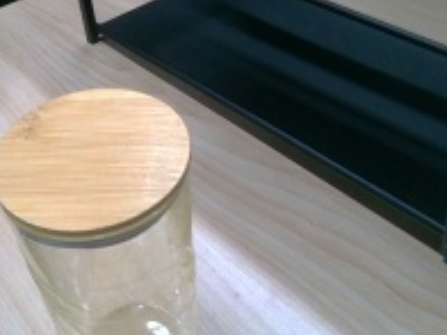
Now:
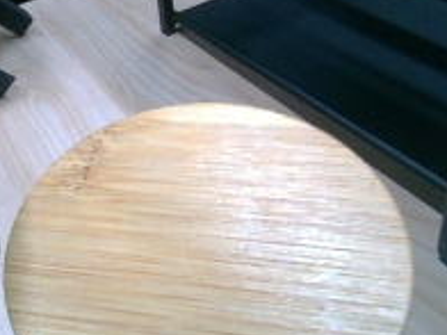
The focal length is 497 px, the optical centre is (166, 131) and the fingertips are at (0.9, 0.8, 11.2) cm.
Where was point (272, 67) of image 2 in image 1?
[179, 66]
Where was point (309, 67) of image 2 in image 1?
[208, 65]
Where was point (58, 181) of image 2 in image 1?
[5, 141]
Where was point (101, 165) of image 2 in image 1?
[39, 126]
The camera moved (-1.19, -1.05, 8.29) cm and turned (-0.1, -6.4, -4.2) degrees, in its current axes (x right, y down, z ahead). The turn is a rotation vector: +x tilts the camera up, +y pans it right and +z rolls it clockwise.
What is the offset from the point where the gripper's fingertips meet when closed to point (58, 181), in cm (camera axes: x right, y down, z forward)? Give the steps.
Match in image 1: (5, 141)
Lens distortion: small
Without the rotation = (5, 141) rotated by (0.1, 6.4, 4.2) degrees = (64, 130)
Disparity in y = 130 - 181 = -51 px
Pixels from centre = 130 - 131 = -1 px
Depth = (focal length * move down - pixels from centre * move ahead) / disparity = (497 * (-1.05) - (-1) * 8.29) / (-51) = (-521.85 - (-8.29)) / (-51) = -513.56 / (-51) = 10.1 cm
Right of the camera = (x - centre x) * depth / focal length = (58 - 166) * 10.1 / 497 = -2.2 cm
Down from the camera = (y - centre y) * depth / focal length = (181 - 131) * 10.1 / 497 = 1.0 cm
From the fingertips = (right, down, depth) - fingertips = (-2.2, 1.0, 10.1) - (0.9, 0.8, 11.2) = (-3.1, 0.2, -1.1) cm
Between the fingers? maybe
